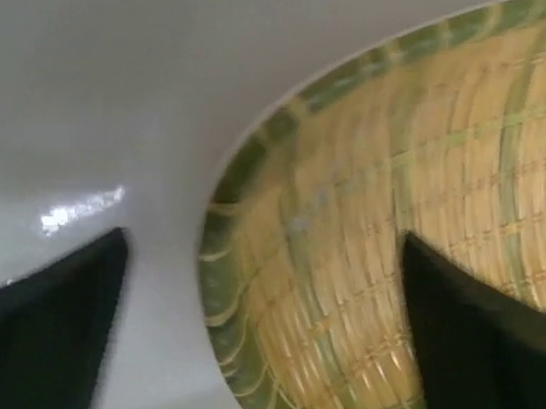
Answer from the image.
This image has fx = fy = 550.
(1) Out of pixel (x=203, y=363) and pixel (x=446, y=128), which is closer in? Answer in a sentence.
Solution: From the camera's viewpoint, the closer of pixel (x=203, y=363) and pixel (x=446, y=128) is pixel (x=446, y=128).
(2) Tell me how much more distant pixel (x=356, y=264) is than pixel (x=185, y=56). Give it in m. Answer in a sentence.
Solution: The depth of pixel (x=356, y=264) exceeds that of pixel (x=185, y=56) by 0.051 metres.
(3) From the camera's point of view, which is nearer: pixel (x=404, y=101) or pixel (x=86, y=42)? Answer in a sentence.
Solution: Checking pixel (x=404, y=101) against pixel (x=86, y=42), the one with less depth is pixel (x=86, y=42).
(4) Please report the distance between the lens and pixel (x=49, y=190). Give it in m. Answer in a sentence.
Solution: The camera is separated from pixel (x=49, y=190) by 0.158 metres.
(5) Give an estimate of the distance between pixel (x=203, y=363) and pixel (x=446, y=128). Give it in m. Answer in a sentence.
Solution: The segment joining pixel (x=203, y=363) and pixel (x=446, y=128) has a length of 0.126 metres.
